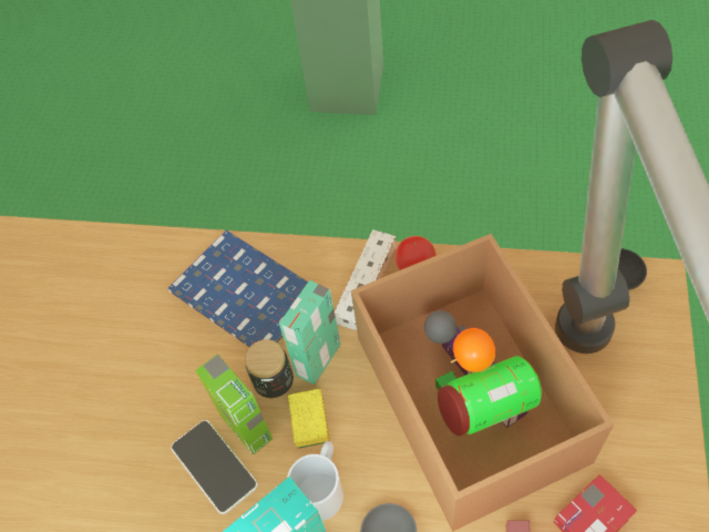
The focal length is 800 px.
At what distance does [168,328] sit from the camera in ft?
4.942

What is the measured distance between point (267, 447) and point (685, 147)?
82.0 centimetres

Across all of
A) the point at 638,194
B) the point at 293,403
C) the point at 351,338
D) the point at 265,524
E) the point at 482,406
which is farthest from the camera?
the point at 638,194

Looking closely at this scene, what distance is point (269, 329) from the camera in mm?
1478

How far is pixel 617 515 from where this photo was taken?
1.224 metres

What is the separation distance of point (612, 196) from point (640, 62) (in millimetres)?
224

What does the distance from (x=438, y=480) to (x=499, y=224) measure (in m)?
1.314

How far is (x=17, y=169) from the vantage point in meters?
2.660

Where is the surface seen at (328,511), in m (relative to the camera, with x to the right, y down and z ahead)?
(-0.041, 0.385, 1.265)

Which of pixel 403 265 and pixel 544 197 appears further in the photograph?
pixel 544 197

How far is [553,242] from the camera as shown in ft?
7.718

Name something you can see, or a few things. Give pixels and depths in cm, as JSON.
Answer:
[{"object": "sponge", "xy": [308, 418], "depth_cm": 135.5}, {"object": "mug", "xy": [319, 481], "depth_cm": 132.3}, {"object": "jar", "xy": [268, 368], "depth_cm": 133.9}, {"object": "box", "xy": [311, 331], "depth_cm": 130.1}]

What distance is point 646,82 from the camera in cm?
96.3

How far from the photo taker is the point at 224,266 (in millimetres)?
1560

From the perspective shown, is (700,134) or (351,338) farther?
(700,134)

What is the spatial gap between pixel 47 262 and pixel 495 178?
4.571 ft

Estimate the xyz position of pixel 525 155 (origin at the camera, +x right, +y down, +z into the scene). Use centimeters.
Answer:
(54.4, -35.1, 253.6)

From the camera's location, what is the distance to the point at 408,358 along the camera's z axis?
143.1cm
